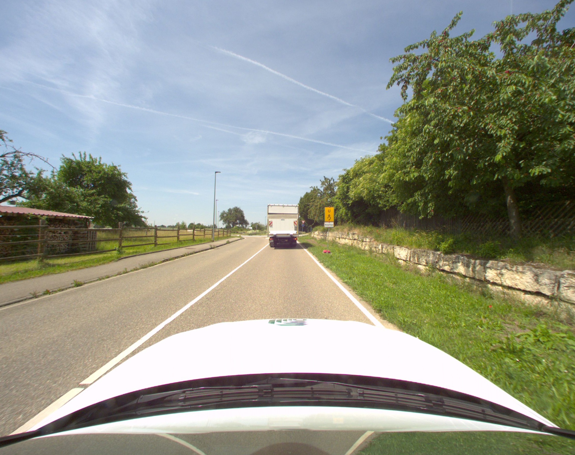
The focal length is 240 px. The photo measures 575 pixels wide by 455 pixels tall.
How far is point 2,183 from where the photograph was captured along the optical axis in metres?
15.5

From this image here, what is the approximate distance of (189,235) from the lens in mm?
22638

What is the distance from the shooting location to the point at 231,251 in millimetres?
17234

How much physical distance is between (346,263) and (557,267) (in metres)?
6.31

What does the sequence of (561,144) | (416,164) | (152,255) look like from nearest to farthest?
(561,144) → (416,164) → (152,255)

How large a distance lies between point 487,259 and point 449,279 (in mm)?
1201

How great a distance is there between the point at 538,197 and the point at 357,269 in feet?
18.2

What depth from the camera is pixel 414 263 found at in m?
8.97

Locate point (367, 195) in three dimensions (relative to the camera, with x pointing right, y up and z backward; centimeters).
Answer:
(527, 204, -1558)

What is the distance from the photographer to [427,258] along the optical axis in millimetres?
8211

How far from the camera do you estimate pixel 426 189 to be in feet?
24.7

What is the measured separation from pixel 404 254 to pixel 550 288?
18.3ft

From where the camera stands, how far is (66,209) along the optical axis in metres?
18.0

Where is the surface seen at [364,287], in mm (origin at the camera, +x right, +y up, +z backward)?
(1962, -1516, -6049)

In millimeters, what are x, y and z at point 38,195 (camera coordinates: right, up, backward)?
(-17083, 2180, -15956)

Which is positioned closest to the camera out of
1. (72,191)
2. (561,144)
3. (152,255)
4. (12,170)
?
(561,144)

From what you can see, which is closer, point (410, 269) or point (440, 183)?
point (440, 183)

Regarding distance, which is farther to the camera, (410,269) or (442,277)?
(410,269)

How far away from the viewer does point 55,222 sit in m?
13.0

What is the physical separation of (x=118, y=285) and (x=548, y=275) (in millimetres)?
9825

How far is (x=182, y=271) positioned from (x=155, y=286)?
2.43 meters

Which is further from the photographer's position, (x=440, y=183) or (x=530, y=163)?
(x=440, y=183)

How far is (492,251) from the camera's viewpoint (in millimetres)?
6002
